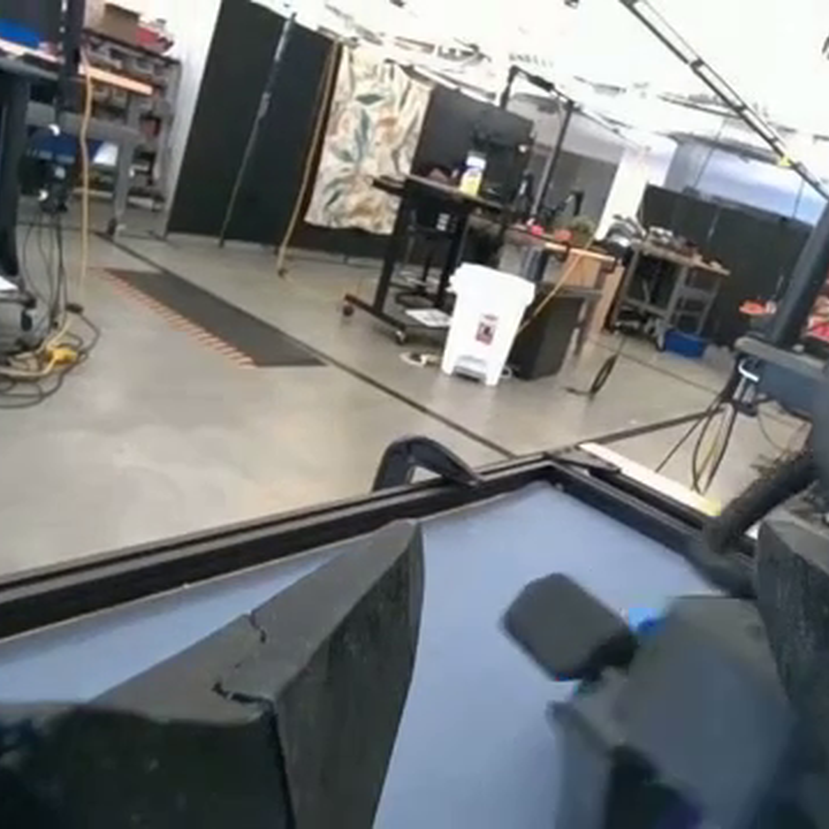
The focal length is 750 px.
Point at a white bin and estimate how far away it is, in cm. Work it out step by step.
Pixel: (496, 295)
Edges: (471, 377), (497, 269)
Size in pixels = sqrt((497 - 471)**2 + (377 - 269)**2) = 111 px
Physical size ~ 62.0 cm
Depth = focal length * physical size / size in pixels = 750 * 62.0 / 111 = 418.9 cm
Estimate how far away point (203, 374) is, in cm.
313.3
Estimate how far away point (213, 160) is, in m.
5.28
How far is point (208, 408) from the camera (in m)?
2.82
